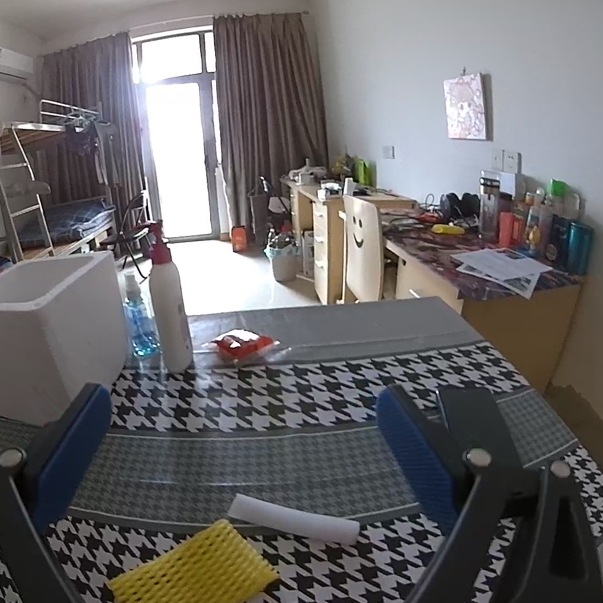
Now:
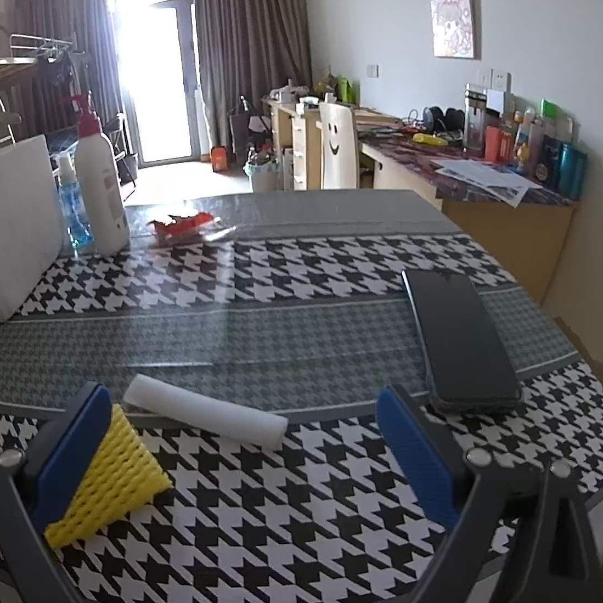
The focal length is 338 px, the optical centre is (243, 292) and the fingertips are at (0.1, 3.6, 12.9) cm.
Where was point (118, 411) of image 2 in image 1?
[227, 523]
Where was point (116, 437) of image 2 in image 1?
[229, 543]
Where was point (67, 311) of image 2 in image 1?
[149, 429]
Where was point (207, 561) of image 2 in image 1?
out of view
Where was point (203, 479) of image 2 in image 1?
[300, 570]
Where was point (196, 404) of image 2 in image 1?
[288, 516]
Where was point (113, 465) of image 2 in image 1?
[229, 562]
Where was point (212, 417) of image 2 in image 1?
[302, 525]
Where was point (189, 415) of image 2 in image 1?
[283, 524]
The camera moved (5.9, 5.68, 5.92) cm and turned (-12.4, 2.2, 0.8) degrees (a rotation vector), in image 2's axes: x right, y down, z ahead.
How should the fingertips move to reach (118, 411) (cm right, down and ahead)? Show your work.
Match in image 1: (227, 523)
Lens distortion: too large to triangulate
Depth ≈ 19.1 cm
Right of the camera ≈ -7.8 cm
Down from the camera ≈ 7.4 cm
Offset = (right, down, depth) - fingertips = (-7.8, 7.4, 19.1) - (0.1, 3.6, 12.9) = (-7.9, 3.8, 6.2) cm
Between the fingers? no
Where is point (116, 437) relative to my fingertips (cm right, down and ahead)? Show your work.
Match in image 1: (229, 543)
Lens distortion: too large to triangulate
Depth ≈ 17.4 cm
Right of the camera ≈ -7.4 cm
Down from the camera ≈ 8.5 cm
Offset = (right, down, depth) - fingertips = (-7.4, 8.5, 17.4) - (0.1, 3.6, 12.9) = (-7.5, 4.9, 4.5) cm
Between the fingers? no
